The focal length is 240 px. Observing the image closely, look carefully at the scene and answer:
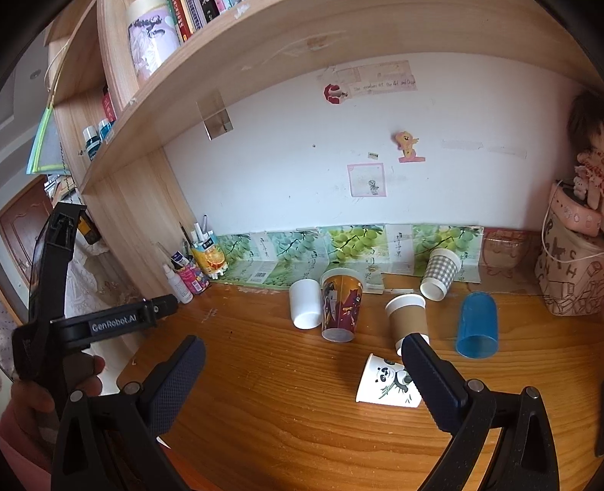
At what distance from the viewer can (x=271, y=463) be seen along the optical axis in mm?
225

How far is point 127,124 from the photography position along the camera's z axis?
20.3 cm

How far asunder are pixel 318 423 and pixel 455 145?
0.50 metres

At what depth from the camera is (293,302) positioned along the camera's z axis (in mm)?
446

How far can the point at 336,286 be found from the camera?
0.41 metres

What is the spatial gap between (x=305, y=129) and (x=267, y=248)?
351mm

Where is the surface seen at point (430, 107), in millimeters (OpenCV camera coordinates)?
(214, -242, 307)

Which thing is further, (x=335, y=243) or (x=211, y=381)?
(x=335, y=243)

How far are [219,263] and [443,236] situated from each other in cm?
60.0

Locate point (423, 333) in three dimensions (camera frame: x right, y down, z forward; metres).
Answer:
(0.179, 0.125, 0.296)

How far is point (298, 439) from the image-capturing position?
252 millimetres

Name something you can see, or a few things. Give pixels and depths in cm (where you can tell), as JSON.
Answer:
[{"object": "patterned bag", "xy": [572, 273]}, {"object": "bookshelf", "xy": [232, 67]}, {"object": "white panda-print paper cup", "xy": [389, 384], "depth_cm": 23.9}, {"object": "wooden desk", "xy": [286, 410], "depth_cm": 30.0}]

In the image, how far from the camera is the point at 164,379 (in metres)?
0.07

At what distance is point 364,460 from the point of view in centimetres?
20.2

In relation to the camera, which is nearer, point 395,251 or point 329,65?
point 329,65

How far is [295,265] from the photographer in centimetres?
63.3

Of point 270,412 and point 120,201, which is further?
point 120,201

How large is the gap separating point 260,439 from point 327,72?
2.038ft
